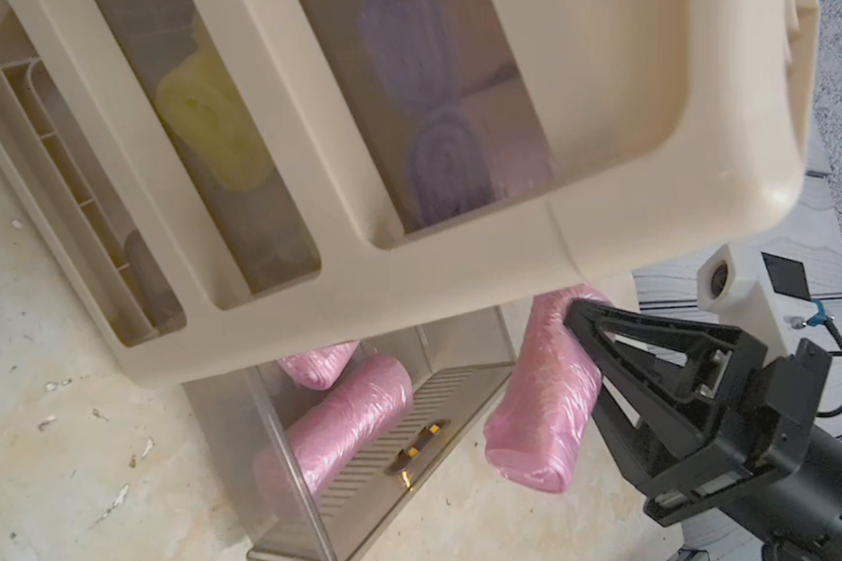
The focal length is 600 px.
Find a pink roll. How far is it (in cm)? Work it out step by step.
Position in the image: (537, 422)
Opposite edges: (512, 371), (596, 399)
Span in the image = √((596 - 512)² + (399 - 371)²) = 89 px
Real span ≈ 4.0 cm
Depth = focal length · real span / span in the image = 600 · 4.0 / 89 = 27.0 cm
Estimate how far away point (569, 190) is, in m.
0.116
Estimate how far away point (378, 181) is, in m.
0.157
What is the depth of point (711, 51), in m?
0.094
